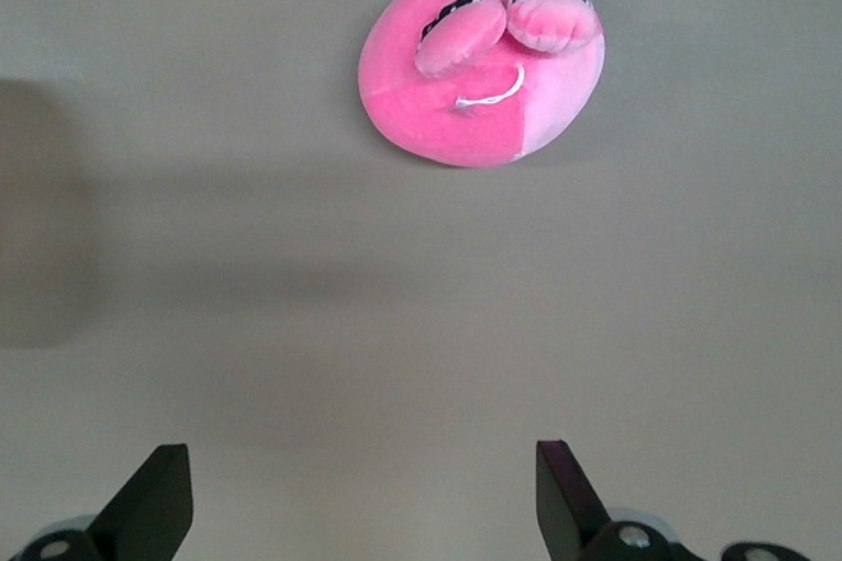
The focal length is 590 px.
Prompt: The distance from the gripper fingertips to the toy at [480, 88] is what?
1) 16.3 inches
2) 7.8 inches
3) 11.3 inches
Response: 3

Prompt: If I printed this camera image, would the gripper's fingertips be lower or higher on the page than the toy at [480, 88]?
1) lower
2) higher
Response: 1

